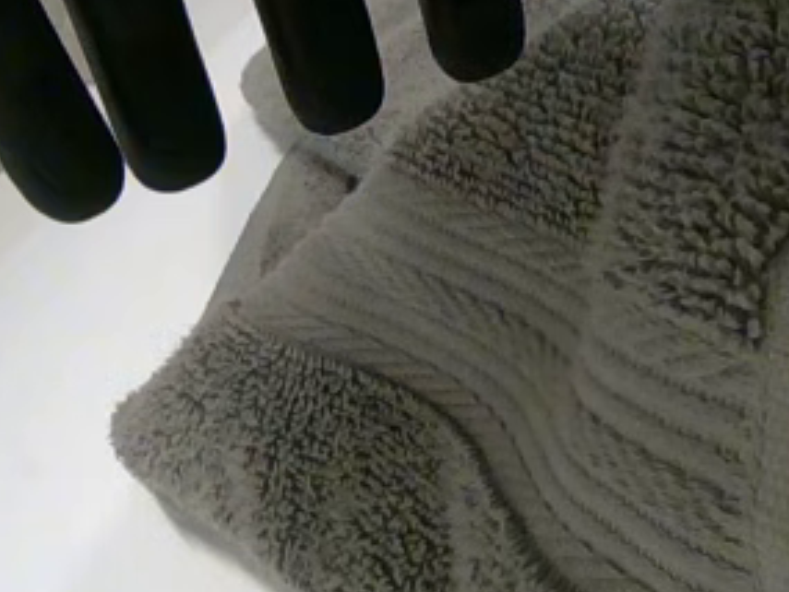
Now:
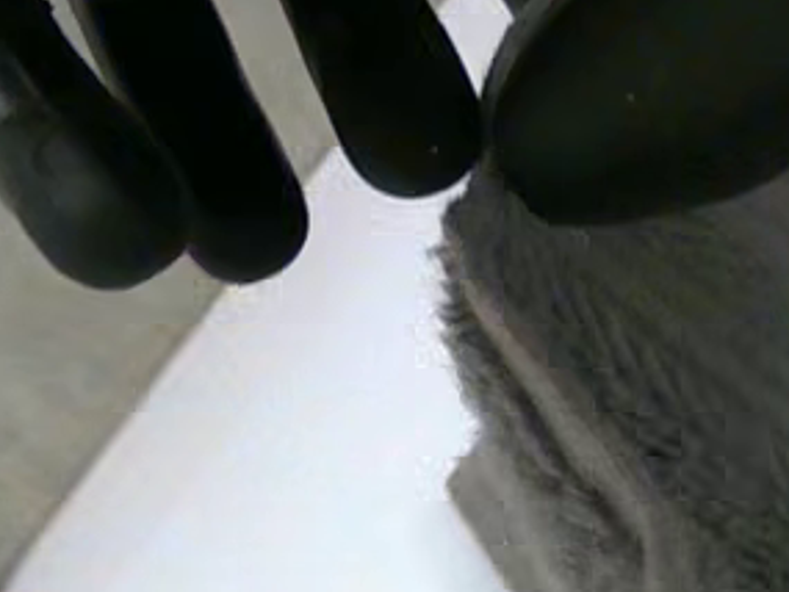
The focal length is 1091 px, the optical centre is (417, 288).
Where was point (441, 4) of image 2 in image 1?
hidden
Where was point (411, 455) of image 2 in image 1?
out of view
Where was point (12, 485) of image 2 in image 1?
out of view
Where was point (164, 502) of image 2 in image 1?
out of view
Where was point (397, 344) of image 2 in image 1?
out of view
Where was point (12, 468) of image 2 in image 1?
out of view
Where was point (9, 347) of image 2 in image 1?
out of view
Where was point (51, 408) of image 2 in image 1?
out of view
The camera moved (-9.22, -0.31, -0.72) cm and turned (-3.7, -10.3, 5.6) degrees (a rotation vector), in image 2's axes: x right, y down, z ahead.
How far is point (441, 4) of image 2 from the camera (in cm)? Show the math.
Match in image 1: hidden, so can't triangulate
Estimated depth ≈ 73.8 cm
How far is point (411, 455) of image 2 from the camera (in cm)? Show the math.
Match in image 1: out of view, so can't triangulate
Estimated depth ≈ 42.6 cm
